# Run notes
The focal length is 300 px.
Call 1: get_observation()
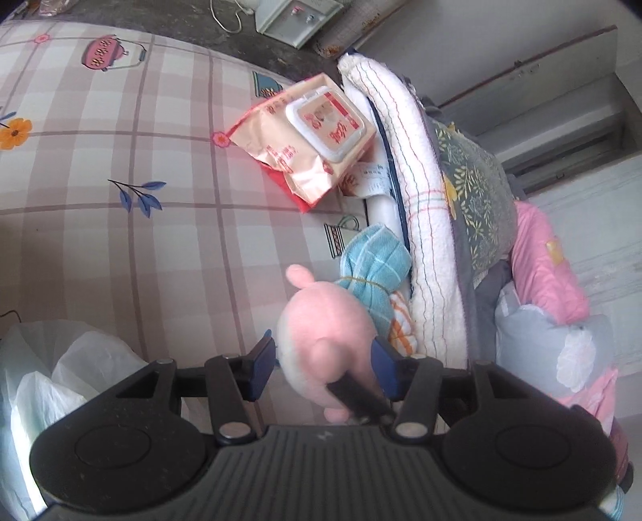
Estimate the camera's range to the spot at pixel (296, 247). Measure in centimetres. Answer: 29.0
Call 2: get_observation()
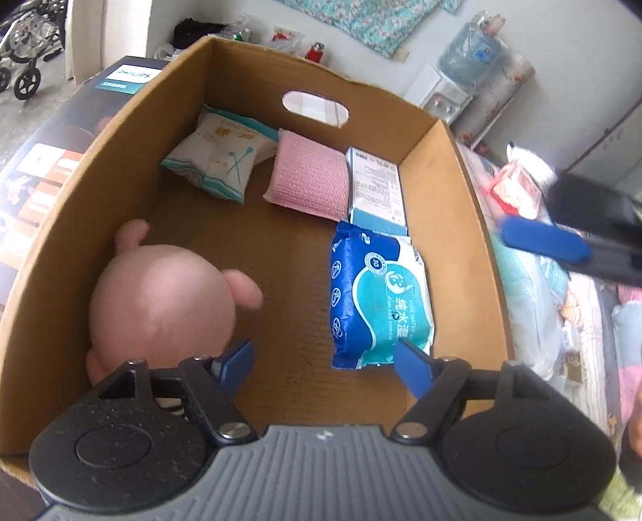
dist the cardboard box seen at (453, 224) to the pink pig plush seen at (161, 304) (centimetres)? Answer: 24.4
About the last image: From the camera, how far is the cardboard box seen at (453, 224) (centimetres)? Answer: 25.9
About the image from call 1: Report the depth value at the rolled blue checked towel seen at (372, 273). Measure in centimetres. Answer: 30.4
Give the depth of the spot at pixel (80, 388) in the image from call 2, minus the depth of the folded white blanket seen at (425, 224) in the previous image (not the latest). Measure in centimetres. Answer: -21.4
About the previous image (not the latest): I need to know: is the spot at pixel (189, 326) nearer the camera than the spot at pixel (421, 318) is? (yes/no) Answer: yes
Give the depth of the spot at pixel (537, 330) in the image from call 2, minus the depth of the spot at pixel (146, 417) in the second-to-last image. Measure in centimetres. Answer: 17.4
